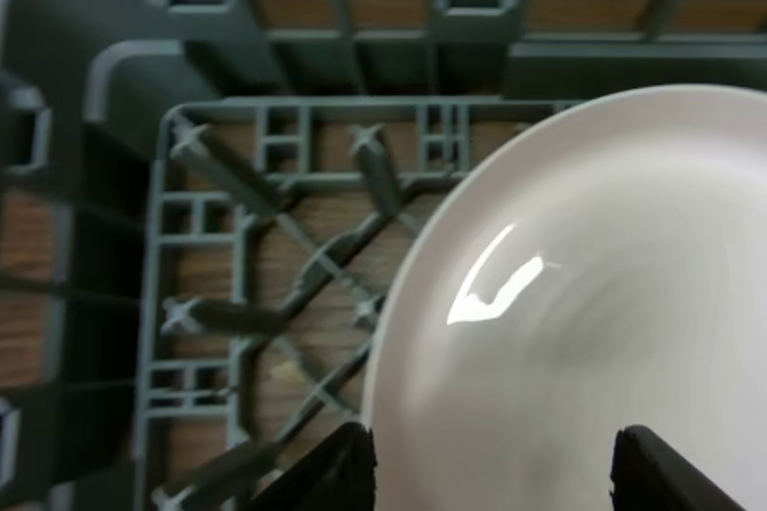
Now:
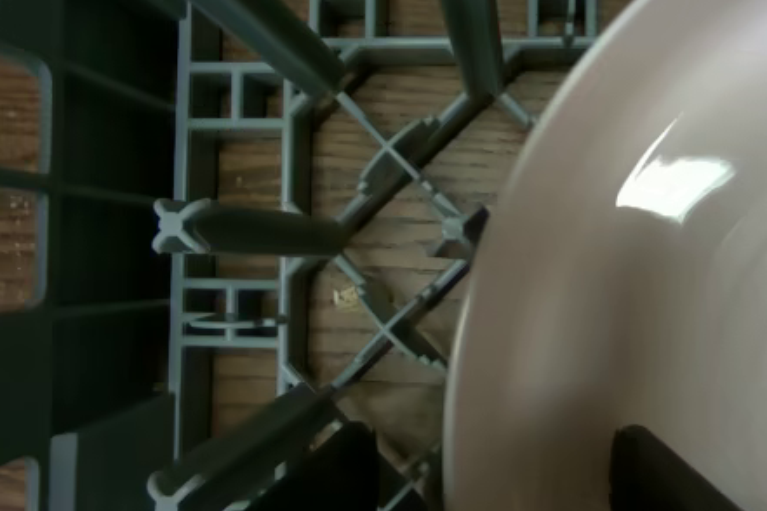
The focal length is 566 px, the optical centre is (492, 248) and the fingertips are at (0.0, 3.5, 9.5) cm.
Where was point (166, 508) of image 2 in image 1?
[170, 507]
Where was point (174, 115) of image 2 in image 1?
[145, 233]
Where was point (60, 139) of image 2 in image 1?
[70, 258]
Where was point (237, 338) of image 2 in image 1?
[194, 407]
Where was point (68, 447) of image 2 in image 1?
[63, 494]
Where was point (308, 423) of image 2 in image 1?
[255, 469]
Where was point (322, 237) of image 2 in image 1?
[265, 323]
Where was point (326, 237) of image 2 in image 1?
[268, 323]
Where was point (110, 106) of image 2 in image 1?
[102, 230]
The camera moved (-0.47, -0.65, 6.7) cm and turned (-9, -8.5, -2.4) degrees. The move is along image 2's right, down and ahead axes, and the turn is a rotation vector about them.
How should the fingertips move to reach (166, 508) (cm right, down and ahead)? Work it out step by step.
Match in image 1: (170, 507)
Lens distortion: small
Corrected for the turn = (170, 507) rotated by (9, 8.5, 2.4) degrees = (279, 382)
Disparity in y = 382 - 508 = -126 px
Pixels from centre = 382 - 248 = 134 px
Depth = (focal length * move down - pixels from centre * move ahead) / disparity = (566 * (-0.65) - 134 * 6.7) / (-126) = (-367.9 - 897.8) / (-126) = -1265.7 / (-126) = 10.0 cm
Right of the camera = (x - centre x) * depth / focal length = (166 - 492) * 10.0 / 566 = -5.8 cm
Down from the camera = (y - centre y) * depth / focal length = (508 - 248) * 10.0 / 566 = 4.6 cm
Offset = (right, down, depth) - fingertips = (-5.8, 4.6, 10.0) - (0.0, 3.5, 9.5) = (-5.8, 1.1, 0.5) cm
Between the fingers? no
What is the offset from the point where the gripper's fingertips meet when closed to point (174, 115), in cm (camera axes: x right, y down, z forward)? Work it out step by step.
Match in image 1: (145, 233)
Lens distortion: small
Corrected for the turn = (145, 233) rotated by (9, 8.5, 2.4) degrees = (249, 135)
Disparity in x = 249 - 174 = 75 px
Pixels from centre = 249 - 492 = -243 px
Depth = (focal length * move right - pixels from centre * move ahead) / disparity = (566 * (-0.47) - (-243) * 6.7) / 75 = (-266.02 - (-1628.1)) / 75 = 1362.08 / 75 = 18.2 cm
Right of the camera = (x - centre x) * depth / focal length = (174 - 492) * 18.2 / 566 = -10.2 cm
Down from the camera = (y - centre y) * depth / focal length = (115 - 248) * 18.2 / 566 = -4.3 cm
Offset = (right, down, depth) - fingertips = (-10.2, -4.3, 18.2) - (0.0, 3.5, 9.5) = (-10.2, -7.8, 8.7) cm
Between the fingers? no
